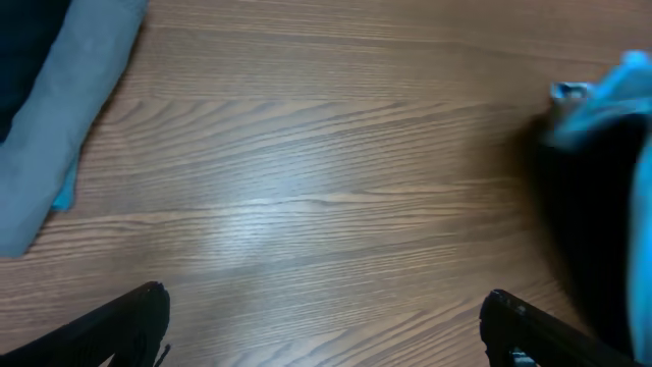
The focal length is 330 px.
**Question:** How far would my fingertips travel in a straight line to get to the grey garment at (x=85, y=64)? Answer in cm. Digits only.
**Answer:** 31.9

